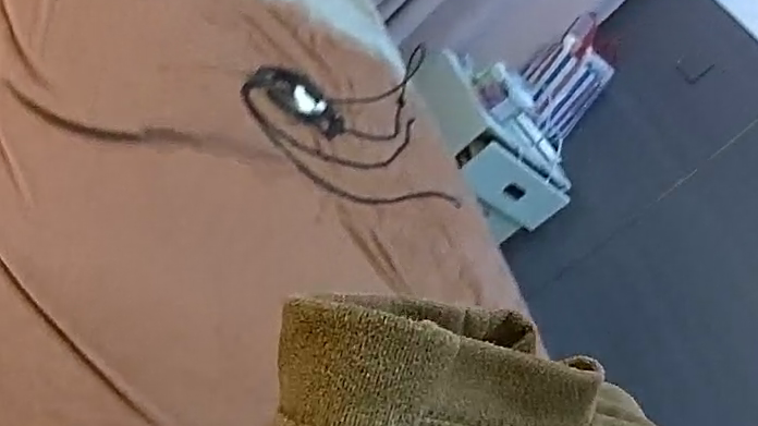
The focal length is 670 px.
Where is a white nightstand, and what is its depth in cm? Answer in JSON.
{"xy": [516, 174], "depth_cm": 167.8}
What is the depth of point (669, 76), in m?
1.624
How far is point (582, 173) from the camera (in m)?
1.788
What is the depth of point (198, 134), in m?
0.620
